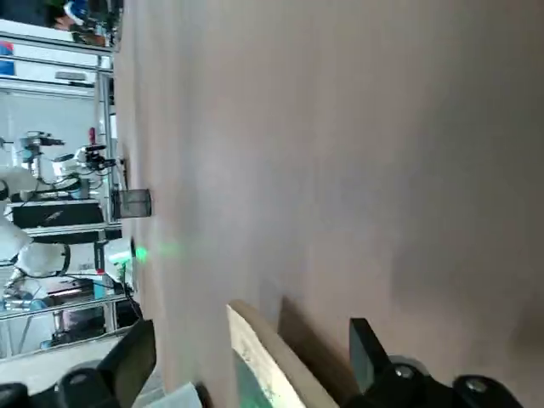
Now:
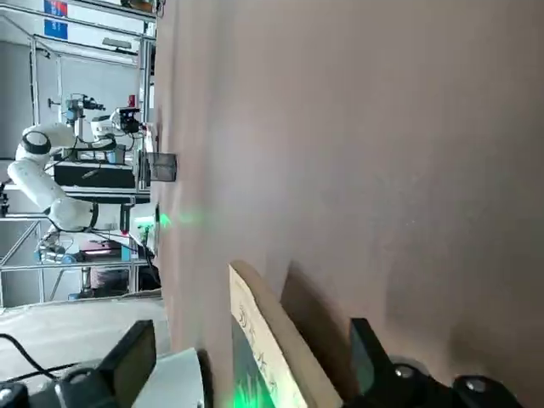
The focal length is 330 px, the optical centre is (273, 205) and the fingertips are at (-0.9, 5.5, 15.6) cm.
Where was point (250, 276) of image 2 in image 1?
[249, 313]
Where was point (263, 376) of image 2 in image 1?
[271, 403]
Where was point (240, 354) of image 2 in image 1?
[247, 386]
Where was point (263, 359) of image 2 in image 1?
[270, 390]
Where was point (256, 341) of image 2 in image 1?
[261, 372]
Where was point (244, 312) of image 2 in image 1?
[247, 347]
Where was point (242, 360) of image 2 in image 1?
[251, 391]
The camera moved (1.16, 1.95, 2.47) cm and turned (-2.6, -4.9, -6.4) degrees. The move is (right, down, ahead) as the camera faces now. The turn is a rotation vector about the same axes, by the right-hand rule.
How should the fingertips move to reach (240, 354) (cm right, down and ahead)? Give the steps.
Same point in image 1: (247, 386)
Lens distortion: small
Corrected for the turn = (247, 386) rotated by (2.6, 4.9, 6.4) degrees = (257, 364)
Shift in x = 257 - 240 = 17 px
Pixels from centre = 257 - 273 = -16 px
Depth = (focal length * move right - pixels from centre * move ahead) / shift = (330 * 1.16 - (-16) * 2.47) / 17 = (382.8 - (-39.52)) / 17 = 422.32 / 17 = 24.8 cm
Right of the camera = (x - centre x) * depth / focal length = (240 - 273) * 24.8 / 330 = -2.5 cm
Down from the camera = (y - centre y) * depth / focal length = (354 - 205) * 24.8 / 330 = 11.2 cm
From the fingertips = (right, down, depth) - fingertips = (-2.5, 11.2, 24.8) - (-0.9, 5.5, 15.6) = (-1.6, 5.7, 9.2) cm
Between the fingers? no
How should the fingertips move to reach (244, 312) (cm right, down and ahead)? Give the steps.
Same point in image 1: (247, 347)
Lens distortion: small
Corrected for the turn = (247, 347) rotated by (2.6, 4.9, 6.4) degrees = (261, 327)
Shift in x = 261 - 244 = 17 px
Pixels from centre = 261 - 273 = -12 px
Depth = (focal length * move right - pixels from centre * move ahead) / shift = (330 * 1.16 - (-12) * 2.47) / 17 = (382.8 - (-29.64)) / 17 = 412.44 / 17 = 24.3 cm
Right of the camera = (x - centre x) * depth / focal length = (244 - 273) * 24.3 / 330 = -2.1 cm
Down from the camera = (y - centre y) * depth / focal length = (312 - 205) * 24.3 / 330 = 7.9 cm
From the fingertips = (right, down, depth) - fingertips = (-2.1, 7.9, 24.3) - (-0.9, 5.5, 15.6) = (-1.2, 2.4, 8.7) cm
Between the fingers? no
